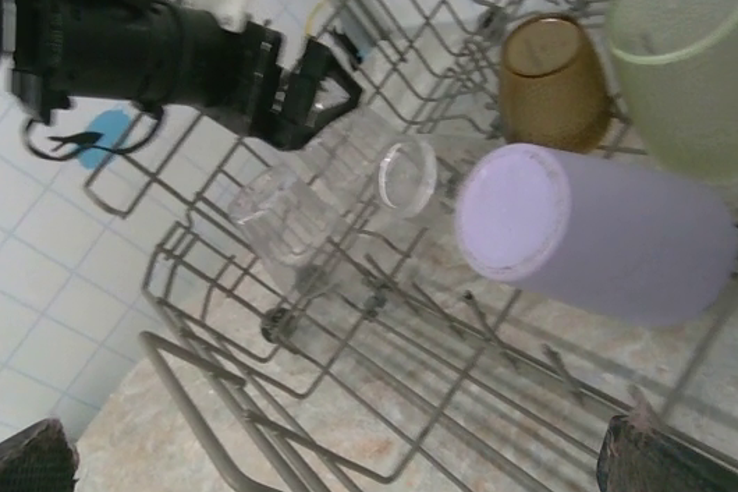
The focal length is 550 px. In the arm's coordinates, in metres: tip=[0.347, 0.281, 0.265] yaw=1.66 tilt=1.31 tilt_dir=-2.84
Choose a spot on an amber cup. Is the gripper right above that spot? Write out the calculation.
Amber cup: at (554, 94)
Going straight down, the gripper lands: below the image
Gap right in the image ≈ 0.060 m
Gap up in the image ≈ 0.251 m
Image right, in the arm's axes = (cos(yaw), sin(yaw)) = (cos(1.66), sin(1.66)) = (-0.089, 0.996)
Image up, in the arm's axes = (-sin(yaw), cos(yaw)) = (-0.996, -0.089)
Move = gap right · image right + gap up · image up = 0.060 · (-0.089, 0.996) + 0.251 · (-0.996, -0.089) = (-0.255, 0.037) m
Goal = tip + move = (0.347, 0.281) + (-0.255, 0.037) = (0.092, 0.318) m
Length of the move = √((-0.255)² + 0.037²) = 0.258 m
Lined up (within 0.02 m)? 0.258 ≥ 0.02, so no
